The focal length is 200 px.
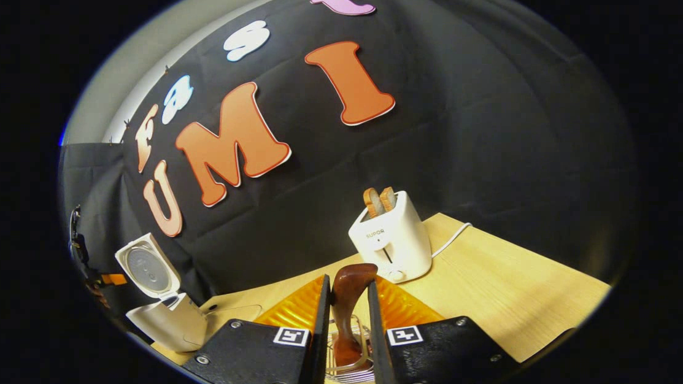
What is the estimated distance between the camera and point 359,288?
0.410 feet

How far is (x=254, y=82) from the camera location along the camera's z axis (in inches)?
18.88

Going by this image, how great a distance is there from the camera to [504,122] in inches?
15.20

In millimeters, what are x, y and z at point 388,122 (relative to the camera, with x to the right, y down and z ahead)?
(131, -221, 513)

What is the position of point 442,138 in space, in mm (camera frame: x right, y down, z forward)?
(311, -185, 529)

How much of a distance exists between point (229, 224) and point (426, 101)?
76.7cm

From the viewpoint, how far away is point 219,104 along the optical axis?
0.496 metres

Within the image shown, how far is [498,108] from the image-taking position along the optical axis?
380mm

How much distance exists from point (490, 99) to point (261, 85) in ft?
2.253

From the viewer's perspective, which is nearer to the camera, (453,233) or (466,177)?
(453,233)

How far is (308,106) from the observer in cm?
49.8

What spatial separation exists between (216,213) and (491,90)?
978mm

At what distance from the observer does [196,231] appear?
584mm

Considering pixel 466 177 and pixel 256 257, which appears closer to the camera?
pixel 466 177

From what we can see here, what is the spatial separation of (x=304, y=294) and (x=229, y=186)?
0.554 m

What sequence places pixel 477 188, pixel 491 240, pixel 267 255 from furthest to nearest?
pixel 267 255
pixel 477 188
pixel 491 240

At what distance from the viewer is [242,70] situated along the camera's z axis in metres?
0.475

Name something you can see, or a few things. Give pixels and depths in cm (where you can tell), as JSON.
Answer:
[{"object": "spoon", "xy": [350, 296], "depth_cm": 12.6}, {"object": "wire holder", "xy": [351, 364]}]
